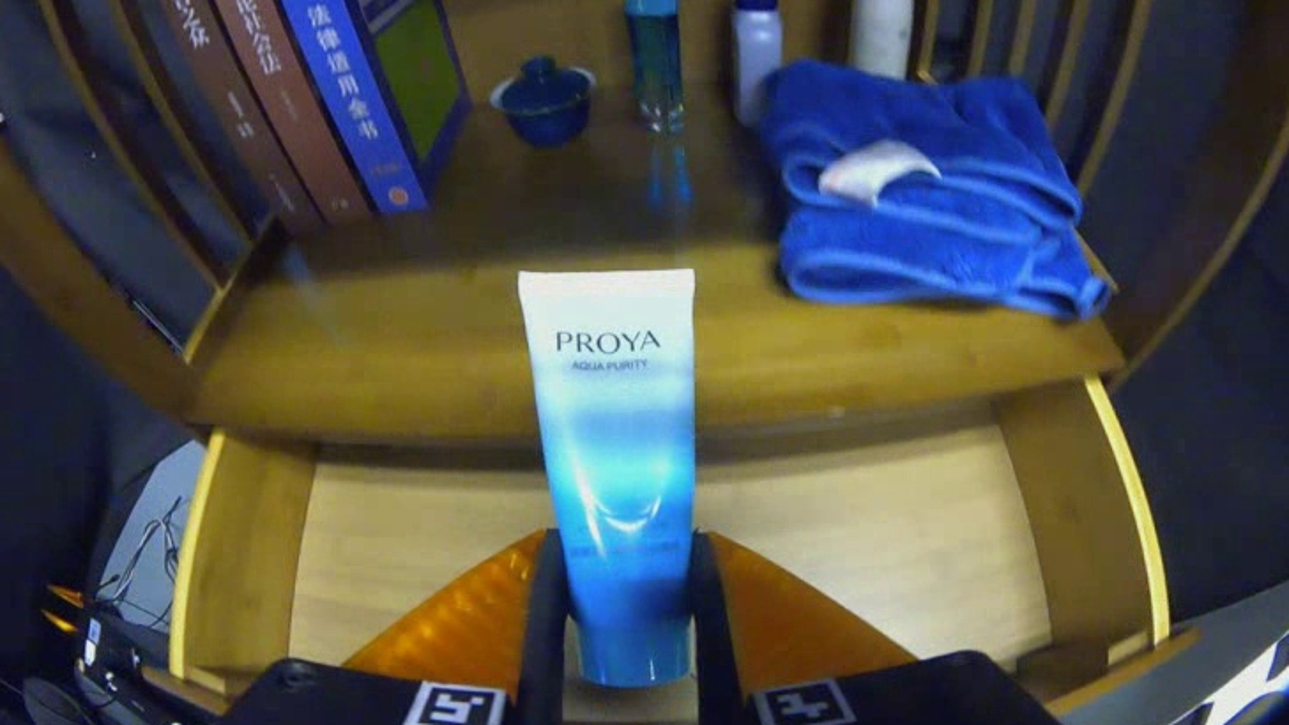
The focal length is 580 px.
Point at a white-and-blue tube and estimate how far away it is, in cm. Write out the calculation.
Location: (614, 442)
Endpoints: (547, 480), (695, 477)
Span in pixels = sqrt((695 - 547)^2 + (480 - 477)^2) = 148 px
True span ≈ 3.4 cm
Distance from the camera = focal length * true span / span in pixels = 580 * 3.4 / 148 = 13.3 cm
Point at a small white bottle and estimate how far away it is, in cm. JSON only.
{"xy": [755, 39], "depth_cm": 33.5}
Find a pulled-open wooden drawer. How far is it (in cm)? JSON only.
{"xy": [902, 531], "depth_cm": 29.5}
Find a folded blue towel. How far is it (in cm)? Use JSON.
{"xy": [918, 186], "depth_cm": 24.2}
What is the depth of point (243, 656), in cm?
22.4
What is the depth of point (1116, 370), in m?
0.22
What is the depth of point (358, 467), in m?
0.36
